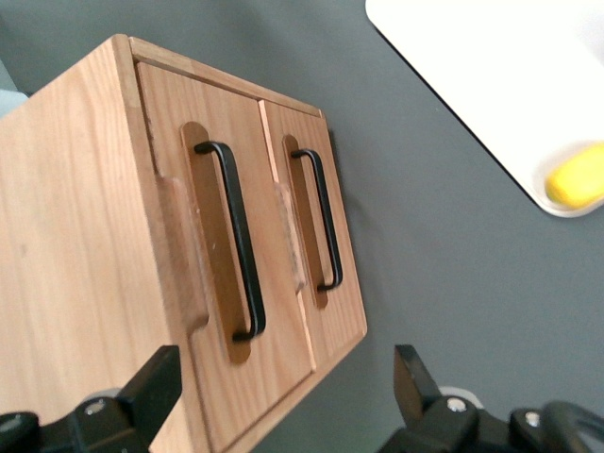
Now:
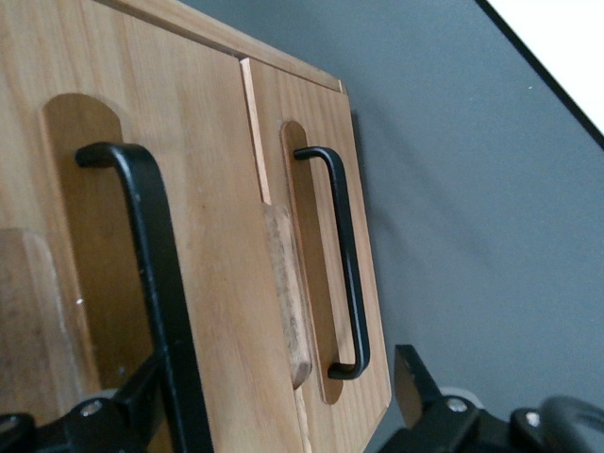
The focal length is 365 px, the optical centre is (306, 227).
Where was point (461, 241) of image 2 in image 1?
[405, 212]
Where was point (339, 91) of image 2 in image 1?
[319, 116]
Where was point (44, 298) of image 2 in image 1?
[185, 210]
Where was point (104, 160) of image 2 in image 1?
[208, 149]
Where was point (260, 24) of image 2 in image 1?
[262, 73]
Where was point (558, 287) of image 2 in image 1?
[465, 236]
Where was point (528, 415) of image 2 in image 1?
on the gripper
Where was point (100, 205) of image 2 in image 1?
[201, 174]
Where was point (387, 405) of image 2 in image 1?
[363, 333]
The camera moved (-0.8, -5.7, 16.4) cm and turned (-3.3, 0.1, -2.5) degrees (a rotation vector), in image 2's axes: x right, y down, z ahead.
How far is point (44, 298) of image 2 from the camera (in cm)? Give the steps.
Match in image 1: (185, 210)
Lens distortion: small
With the camera's turn undone = (185, 210) rotated by (3.3, -0.1, 2.5) degrees = (185, 184)
Shift in x = 185 - 44 = 141 px
Pixels from centre = 185 - 306 = -121 px
Depth = (focal length * move right - pixels from centre * move ahead) / shift = (365 * (-0.8) - (-121) * 16.4) / 141 = (-292 - (-1984.4)) / 141 = 1692.4 / 141 = 12.0 cm
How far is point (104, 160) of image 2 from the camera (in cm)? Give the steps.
Match in image 1: (208, 149)
Lens distortion: small
With the camera's turn undone = (208, 149) rotated by (3.3, -0.1, 2.5) degrees = (210, 122)
Shift in x = 210 - 104 = 106 px
Pixels from centre = 210 - 306 = -96 px
Depth = (focal length * move right - pixels from centre * move ahead) / shift = (365 * (-0.8) - (-96) * 16.4) / 106 = (-292 - (-1574.4)) / 106 = 1282.4 / 106 = 12.1 cm
